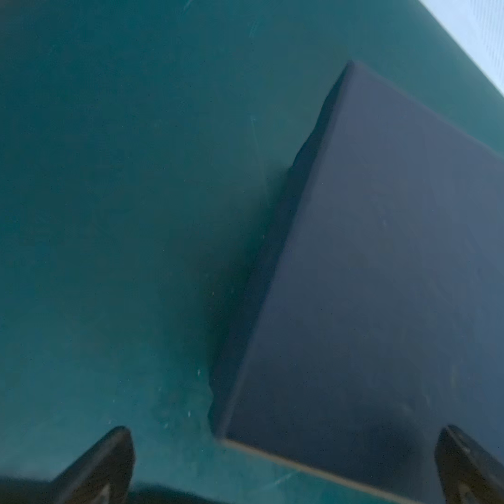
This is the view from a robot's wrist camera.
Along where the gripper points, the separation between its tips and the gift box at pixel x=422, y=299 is 1.2in.
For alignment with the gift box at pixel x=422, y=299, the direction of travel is right.
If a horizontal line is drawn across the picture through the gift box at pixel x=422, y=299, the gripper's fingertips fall below it.
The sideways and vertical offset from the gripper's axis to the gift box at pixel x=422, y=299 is 1.9in to the right and 1.2in up.
